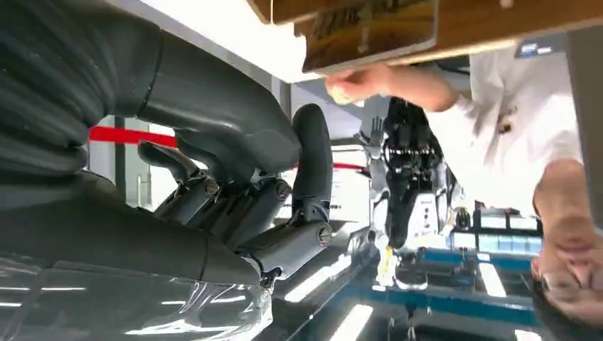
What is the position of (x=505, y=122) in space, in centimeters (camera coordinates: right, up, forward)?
(50.0, 12.3, 74.8)

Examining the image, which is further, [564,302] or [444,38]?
[564,302]

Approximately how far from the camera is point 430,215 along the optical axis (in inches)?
77.90

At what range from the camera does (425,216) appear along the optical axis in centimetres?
196.8

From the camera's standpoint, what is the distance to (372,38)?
0.399 feet

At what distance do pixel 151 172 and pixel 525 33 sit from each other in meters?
3.400

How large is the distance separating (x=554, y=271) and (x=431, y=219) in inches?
55.83

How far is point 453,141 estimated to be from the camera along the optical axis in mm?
787

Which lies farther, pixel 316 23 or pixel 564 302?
pixel 564 302

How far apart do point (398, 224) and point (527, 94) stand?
1.339 m

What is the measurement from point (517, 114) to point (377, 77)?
0.446 metres

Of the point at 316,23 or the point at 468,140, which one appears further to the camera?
the point at 468,140

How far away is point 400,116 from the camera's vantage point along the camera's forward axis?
2.021 metres

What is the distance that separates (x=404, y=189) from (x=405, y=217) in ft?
0.583

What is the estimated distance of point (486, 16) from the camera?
0.134 meters

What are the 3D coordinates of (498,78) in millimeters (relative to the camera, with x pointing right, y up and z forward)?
(498, 238, 771)

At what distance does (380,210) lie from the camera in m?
1.925

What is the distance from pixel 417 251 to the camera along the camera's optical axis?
2077 mm

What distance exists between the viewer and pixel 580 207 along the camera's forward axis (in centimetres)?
60.5

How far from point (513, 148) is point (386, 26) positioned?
77.0 cm

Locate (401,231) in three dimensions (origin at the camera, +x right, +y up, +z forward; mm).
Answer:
(630, -370, 1941)
